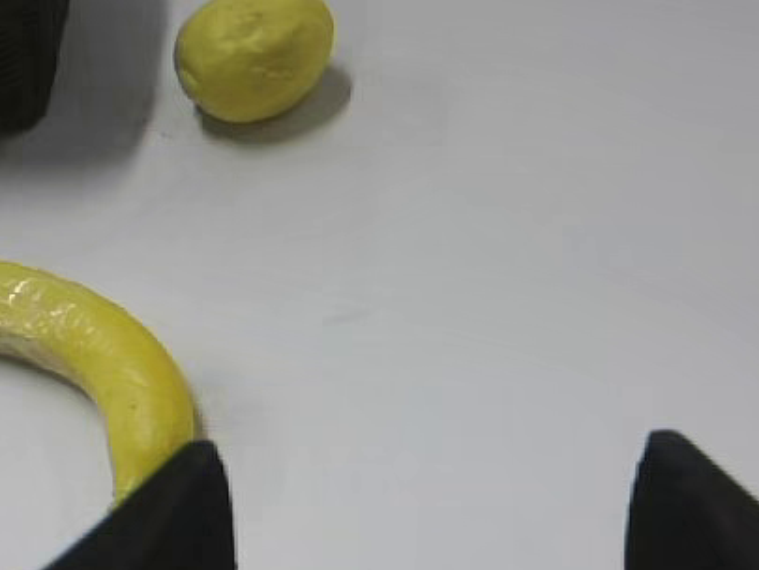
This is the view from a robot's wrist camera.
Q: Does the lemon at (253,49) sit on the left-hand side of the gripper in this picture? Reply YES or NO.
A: YES.
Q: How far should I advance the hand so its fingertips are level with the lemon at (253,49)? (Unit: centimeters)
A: Approximately 33.9 centimeters.
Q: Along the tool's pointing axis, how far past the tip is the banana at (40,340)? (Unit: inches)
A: Approximately 8.3 inches.
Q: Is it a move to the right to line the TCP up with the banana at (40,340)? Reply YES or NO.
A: NO.
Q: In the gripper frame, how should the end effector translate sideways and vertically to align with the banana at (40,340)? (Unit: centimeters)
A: 14.3 centimeters to the left, 7.4 centimeters down.
